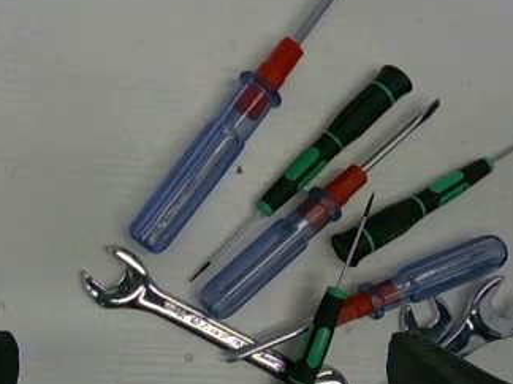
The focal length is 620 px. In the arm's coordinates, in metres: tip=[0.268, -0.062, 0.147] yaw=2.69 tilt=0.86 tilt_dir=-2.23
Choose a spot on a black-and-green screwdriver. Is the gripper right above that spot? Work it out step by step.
Black-and-green screwdriver: pixel (401, 215)
Spot straight below the gripper: (141, 294)
Offset right in the image ≈ 0.130 m
Offset up in the image ≈ 0.036 m
Image right, in the arm's axes = (cos(yaw), sin(yaw)) = (cos(2.69), sin(2.69)) = (-0.900, 0.436)
Image up, in the arm's axes = (-sin(yaw), cos(yaw)) = (-0.436, -0.900)
Move = offset right * image right + offset up * image up = 0.130 * (-0.900, 0.436) + 0.036 * (-0.436, -0.900) = (-0.133, 0.024) m
Target = tip + move = (0.268, -0.062) + (-0.133, 0.024) = (0.135, -0.038) m
Length of the move = sqrt((-0.133)^2 + 0.024^2) = 0.135 m
Lined up (within 0.02 m)? 0.135 >= 0.02, so no
